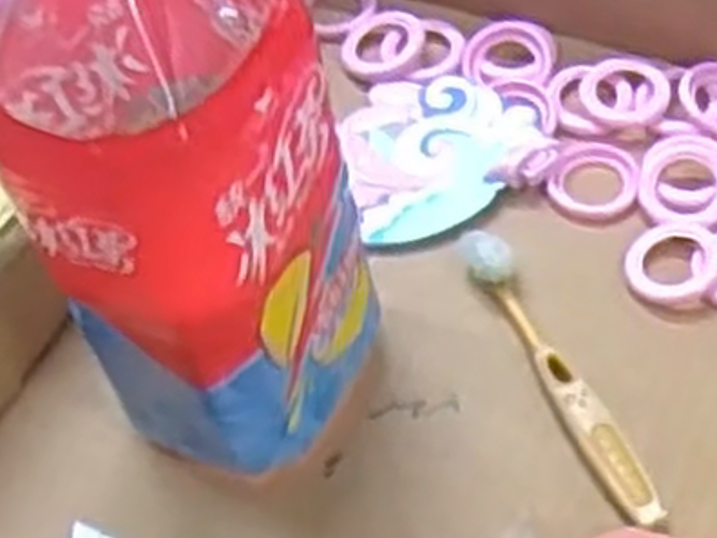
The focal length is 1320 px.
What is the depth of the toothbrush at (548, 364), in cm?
47.6
